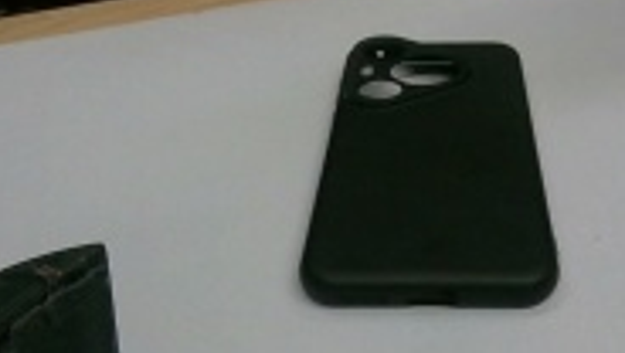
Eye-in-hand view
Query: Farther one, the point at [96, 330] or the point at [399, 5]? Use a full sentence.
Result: Out of the point at [96, 330] and the point at [399, 5], the one further from the camera is the point at [399, 5].
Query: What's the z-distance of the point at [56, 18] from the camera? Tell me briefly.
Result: The point at [56, 18] sits 48.4cm from the camera.
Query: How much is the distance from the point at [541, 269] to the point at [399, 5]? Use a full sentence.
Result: The point at [399, 5] lies at a distance from the point at [541, 269] of about 22.9cm.
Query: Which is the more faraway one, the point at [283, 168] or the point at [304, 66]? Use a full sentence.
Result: Comparing the point at [304, 66] and the point at [283, 168], the more distant object is the point at [304, 66].
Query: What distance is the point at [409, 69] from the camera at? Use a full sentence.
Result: From where the picture was taken, the point at [409, 69] is about 32.6cm away.
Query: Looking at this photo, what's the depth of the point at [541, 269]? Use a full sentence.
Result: In this image, the depth of the point at [541, 269] is roughly 21.0cm.
